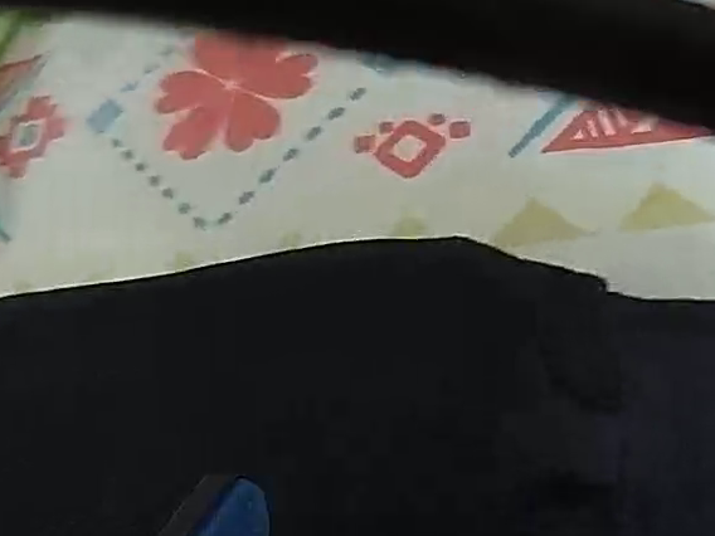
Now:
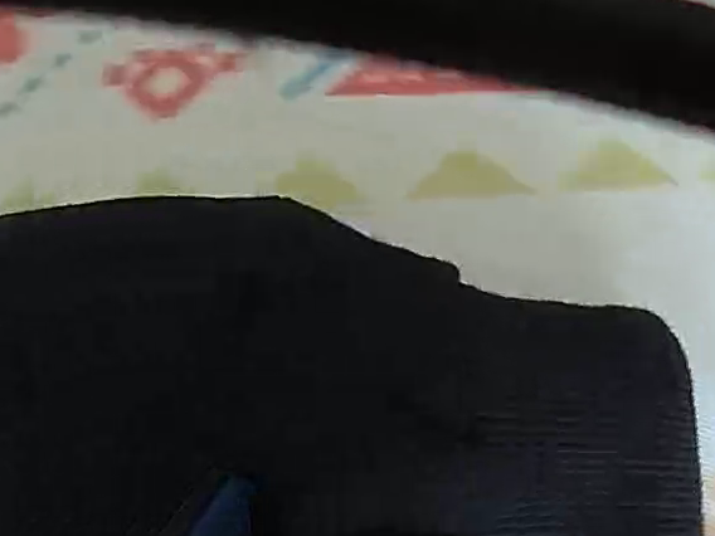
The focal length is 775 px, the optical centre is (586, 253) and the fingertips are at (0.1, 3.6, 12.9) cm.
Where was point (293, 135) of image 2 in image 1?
[519, 185]
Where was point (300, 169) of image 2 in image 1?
[527, 213]
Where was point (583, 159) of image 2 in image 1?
out of view
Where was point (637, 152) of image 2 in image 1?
out of view
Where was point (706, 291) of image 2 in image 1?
out of view
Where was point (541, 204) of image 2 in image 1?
out of view
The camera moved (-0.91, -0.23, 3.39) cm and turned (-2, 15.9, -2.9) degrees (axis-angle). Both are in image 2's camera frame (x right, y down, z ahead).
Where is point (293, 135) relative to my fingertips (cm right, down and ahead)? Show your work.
Same point in image 1: (519, 185)
Lens distortion: too large to triangulate
Estimated depth: about 14.4 cm
Right of the camera: about -5.8 cm
Down from the camera: about -2.3 cm
Offset = (right, down, depth) - fingertips = (-5.8, -2.3, 14.4) - (0.1, 3.6, 12.9) = (-5.9, -5.9, 1.5) cm
Would the fingertips close on that exact spot? no
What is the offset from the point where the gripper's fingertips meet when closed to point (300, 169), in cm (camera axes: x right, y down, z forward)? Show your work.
Same point in image 1: (527, 213)
Lens distortion: too large to triangulate
Estimated depth: about 14.2 cm
Right of the camera: about -5.5 cm
Down from the camera: about -1.6 cm
Offset = (right, down, depth) - fingertips = (-5.5, -1.6, 14.2) - (0.1, 3.6, 12.9) = (-5.6, -5.2, 1.3) cm
Would the fingertips close on that exact spot? no
